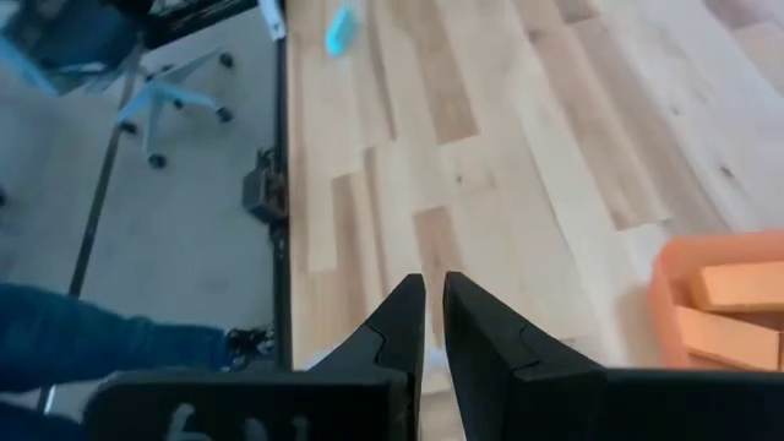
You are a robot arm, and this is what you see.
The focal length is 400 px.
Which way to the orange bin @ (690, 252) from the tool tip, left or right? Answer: Right
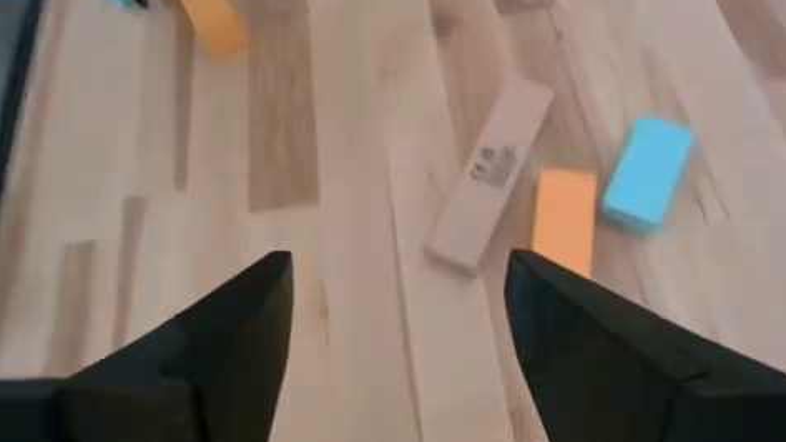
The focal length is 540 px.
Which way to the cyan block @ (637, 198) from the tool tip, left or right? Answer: Right
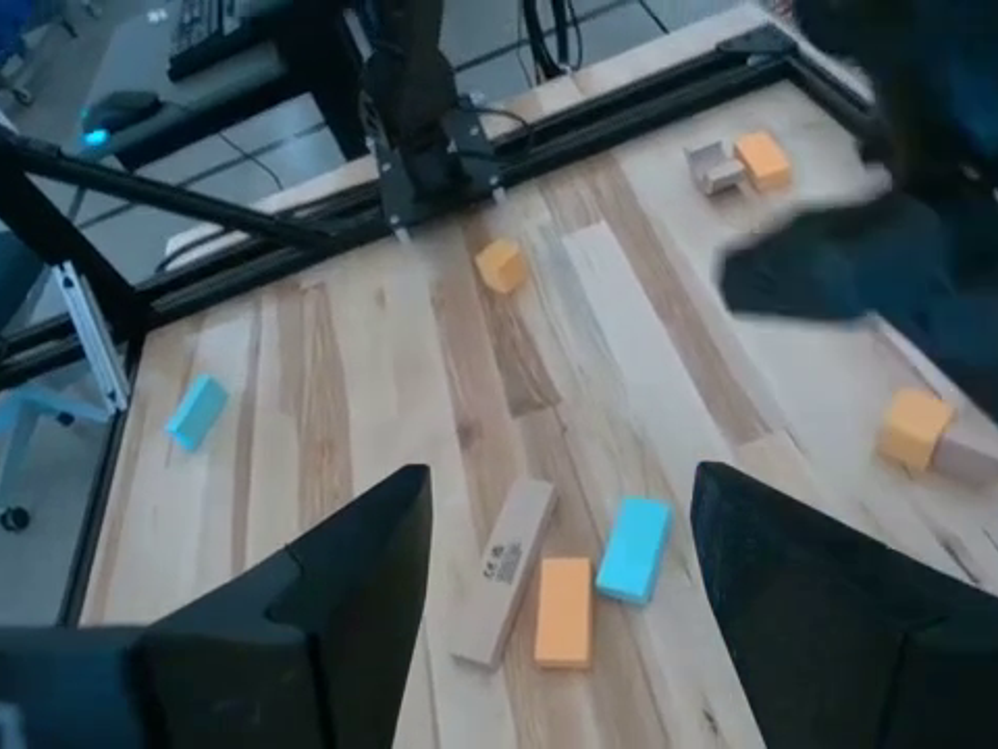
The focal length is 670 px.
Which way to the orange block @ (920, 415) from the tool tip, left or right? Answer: Right
